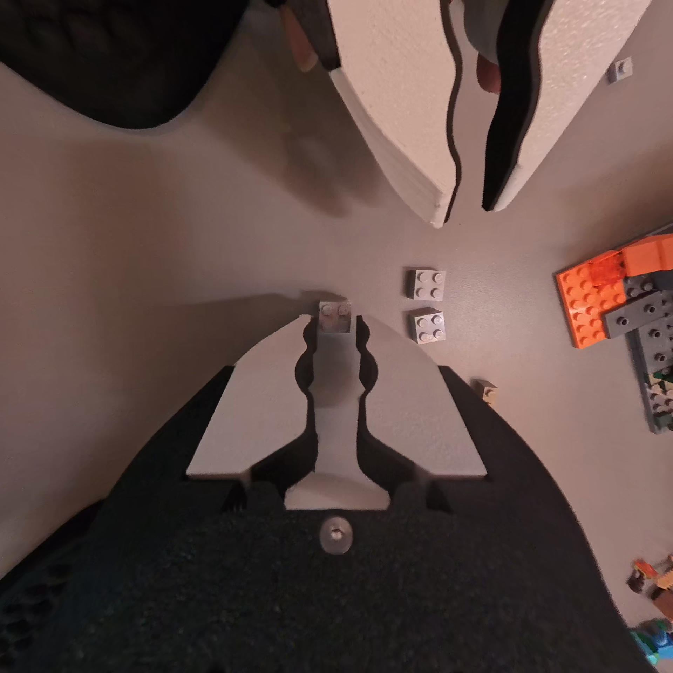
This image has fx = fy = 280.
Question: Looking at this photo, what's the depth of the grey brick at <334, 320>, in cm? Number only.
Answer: 14.7

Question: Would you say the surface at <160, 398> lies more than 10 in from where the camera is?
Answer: no

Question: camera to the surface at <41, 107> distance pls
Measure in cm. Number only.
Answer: 13.4

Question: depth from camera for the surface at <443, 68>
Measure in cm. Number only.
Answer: 6.1

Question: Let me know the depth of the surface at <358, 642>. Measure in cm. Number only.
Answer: 3.9

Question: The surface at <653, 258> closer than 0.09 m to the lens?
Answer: no

